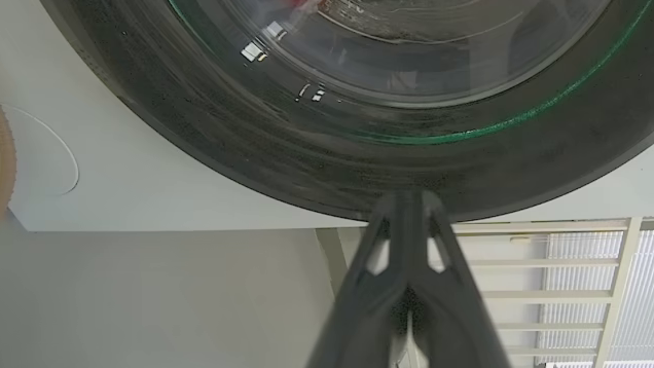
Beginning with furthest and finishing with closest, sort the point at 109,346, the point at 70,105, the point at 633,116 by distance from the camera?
the point at 109,346, the point at 70,105, the point at 633,116

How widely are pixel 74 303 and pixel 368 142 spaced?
1.615 feet

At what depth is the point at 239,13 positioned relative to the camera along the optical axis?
398mm

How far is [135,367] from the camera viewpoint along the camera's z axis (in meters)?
0.835

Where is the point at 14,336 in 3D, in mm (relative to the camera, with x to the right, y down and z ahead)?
(-337, 167, 619)

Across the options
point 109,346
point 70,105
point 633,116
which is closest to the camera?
point 633,116

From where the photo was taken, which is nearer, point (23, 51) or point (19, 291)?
point (23, 51)

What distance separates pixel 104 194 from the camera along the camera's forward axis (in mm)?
518

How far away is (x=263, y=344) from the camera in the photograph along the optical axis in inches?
52.10

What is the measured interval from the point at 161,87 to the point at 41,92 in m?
0.141

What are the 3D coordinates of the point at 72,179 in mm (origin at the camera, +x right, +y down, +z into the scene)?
(-235, -6, 517)

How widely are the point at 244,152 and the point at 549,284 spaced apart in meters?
1.580

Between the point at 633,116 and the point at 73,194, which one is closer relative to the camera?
the point at 633,116

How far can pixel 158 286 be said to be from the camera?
889 mm

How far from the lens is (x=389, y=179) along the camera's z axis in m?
0.411

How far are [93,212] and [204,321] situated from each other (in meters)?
0.556

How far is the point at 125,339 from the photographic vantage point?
811mm

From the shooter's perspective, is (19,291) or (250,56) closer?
(250,56)

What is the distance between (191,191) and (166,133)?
90 mm

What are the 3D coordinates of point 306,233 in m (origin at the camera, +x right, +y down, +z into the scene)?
(-0.055, 0.156, 1.627)

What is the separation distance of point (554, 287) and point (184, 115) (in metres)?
1.638

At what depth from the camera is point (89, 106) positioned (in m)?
0.462

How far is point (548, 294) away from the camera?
1688 mm
